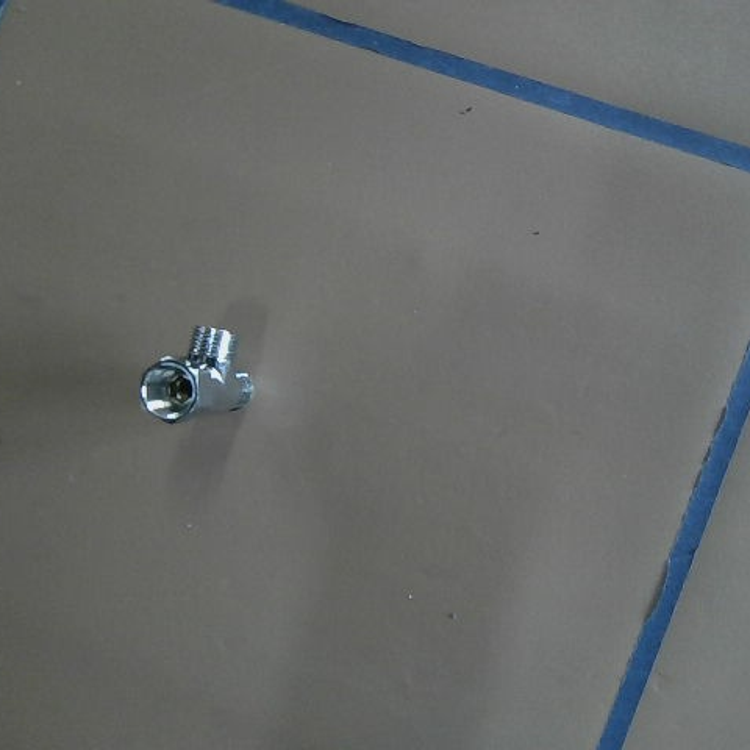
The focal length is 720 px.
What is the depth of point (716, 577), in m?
0.32
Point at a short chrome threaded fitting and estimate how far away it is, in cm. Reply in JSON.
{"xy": [197, 383], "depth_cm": 28.7}
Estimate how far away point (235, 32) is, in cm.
34.4
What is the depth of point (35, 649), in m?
0.35
